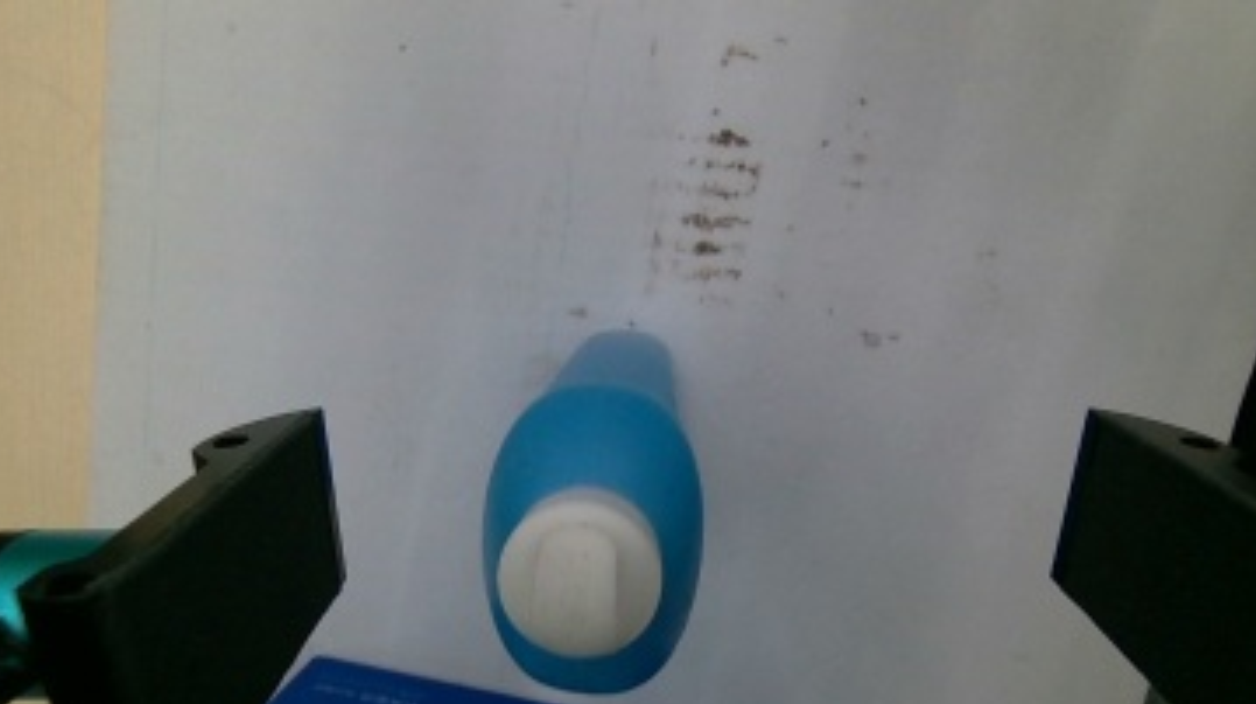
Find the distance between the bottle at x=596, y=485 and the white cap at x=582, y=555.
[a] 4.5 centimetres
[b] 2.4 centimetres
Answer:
[b]
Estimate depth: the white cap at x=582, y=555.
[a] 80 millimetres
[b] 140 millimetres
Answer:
[b]
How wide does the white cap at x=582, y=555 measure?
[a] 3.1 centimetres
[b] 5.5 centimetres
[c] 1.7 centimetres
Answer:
[a]
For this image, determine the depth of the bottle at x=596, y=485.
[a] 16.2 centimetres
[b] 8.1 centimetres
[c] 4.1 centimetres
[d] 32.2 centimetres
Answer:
[a]
